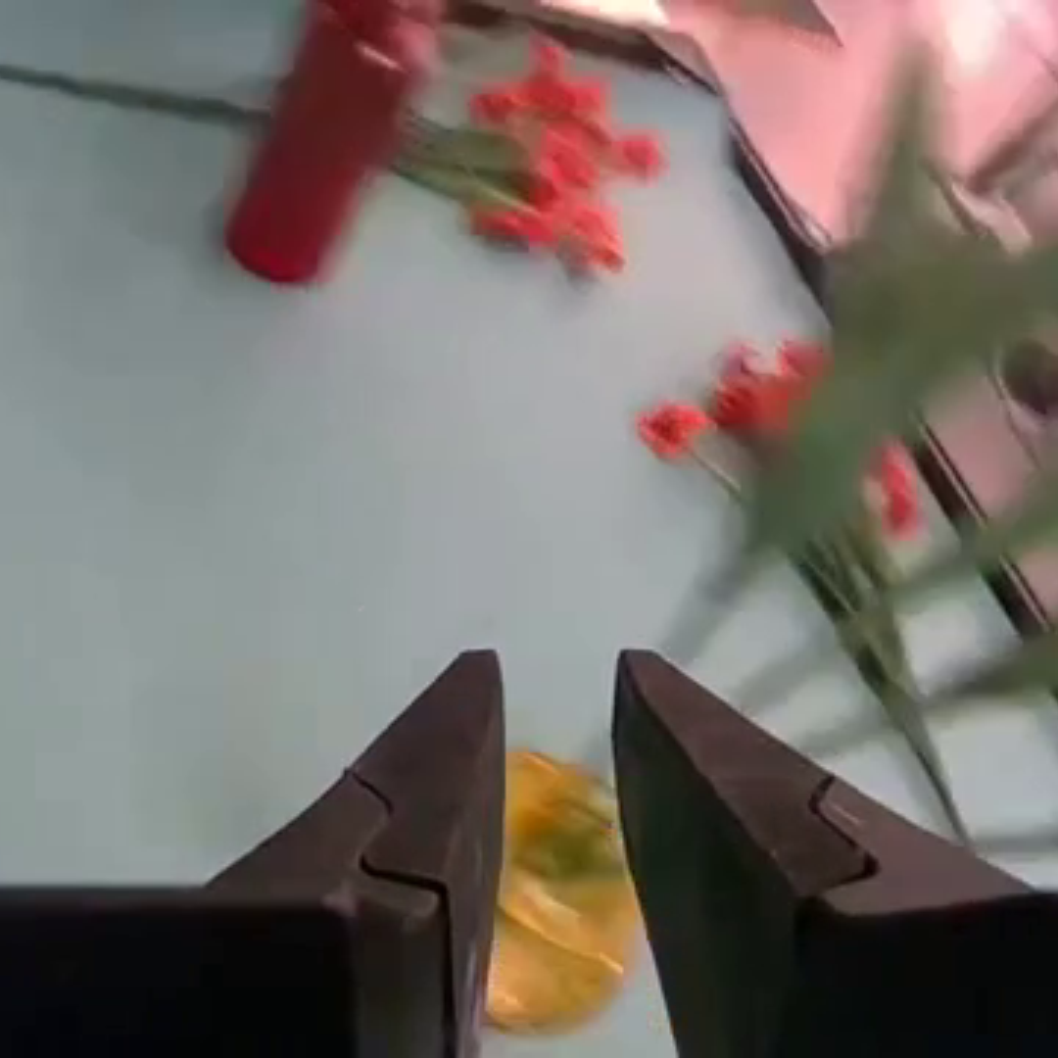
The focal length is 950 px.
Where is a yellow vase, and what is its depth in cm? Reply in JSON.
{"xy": [565, 891], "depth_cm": 23.6}
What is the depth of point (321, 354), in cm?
41.8
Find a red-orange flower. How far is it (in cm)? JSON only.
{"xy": [671, 427], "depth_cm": 50.6}
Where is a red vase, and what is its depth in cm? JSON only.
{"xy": [362, 54], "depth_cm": 33.6}
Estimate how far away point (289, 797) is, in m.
0.315
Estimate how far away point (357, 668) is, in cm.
35.1
